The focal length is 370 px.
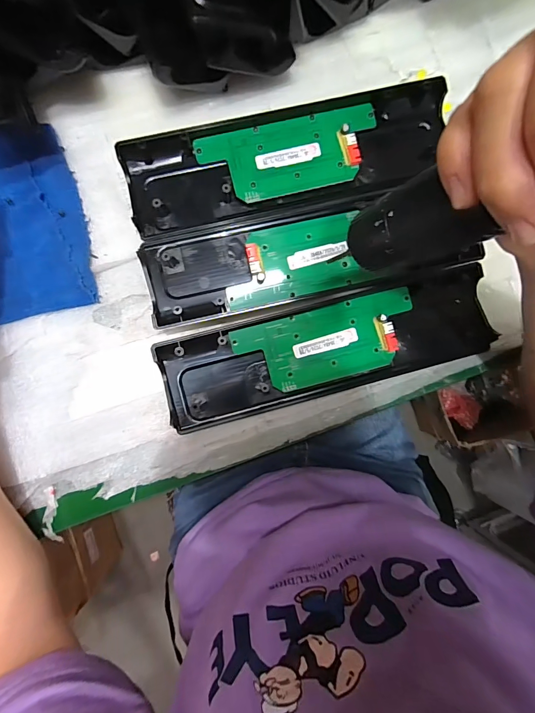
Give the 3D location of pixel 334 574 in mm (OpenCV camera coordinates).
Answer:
(50, 164, 278)

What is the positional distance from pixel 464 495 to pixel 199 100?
3.902 ft

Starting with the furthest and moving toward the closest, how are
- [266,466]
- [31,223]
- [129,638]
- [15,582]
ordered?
[129,638], [266,466], [31,223], [15,582]

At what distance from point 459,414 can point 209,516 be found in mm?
732

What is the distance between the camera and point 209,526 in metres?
0.413

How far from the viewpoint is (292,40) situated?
0.876 feet

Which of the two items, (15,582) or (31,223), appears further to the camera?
(31,223)

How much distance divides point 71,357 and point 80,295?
4.6 cm

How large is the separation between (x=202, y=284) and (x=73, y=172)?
126 millimetres

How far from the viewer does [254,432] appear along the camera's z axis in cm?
28.7

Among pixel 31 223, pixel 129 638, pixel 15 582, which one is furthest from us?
pixel 129 638

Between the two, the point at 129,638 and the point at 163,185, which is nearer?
the point at 163,185

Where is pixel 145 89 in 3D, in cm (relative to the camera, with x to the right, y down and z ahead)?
(-9.4, -20.5, 28.5)

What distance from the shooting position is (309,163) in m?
0.279

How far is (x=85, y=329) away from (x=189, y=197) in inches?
4.95

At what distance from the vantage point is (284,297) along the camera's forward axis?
10.84 inches

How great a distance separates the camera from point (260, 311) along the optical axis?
0.898 feet

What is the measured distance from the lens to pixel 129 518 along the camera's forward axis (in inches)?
40.85

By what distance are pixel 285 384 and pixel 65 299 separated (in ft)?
0.569

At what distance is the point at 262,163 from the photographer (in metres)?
0.277

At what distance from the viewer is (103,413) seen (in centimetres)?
27.3

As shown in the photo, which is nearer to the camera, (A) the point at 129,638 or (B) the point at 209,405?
(B) the point at 209,405

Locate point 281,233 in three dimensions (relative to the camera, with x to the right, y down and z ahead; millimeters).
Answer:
(11, -92, 277)
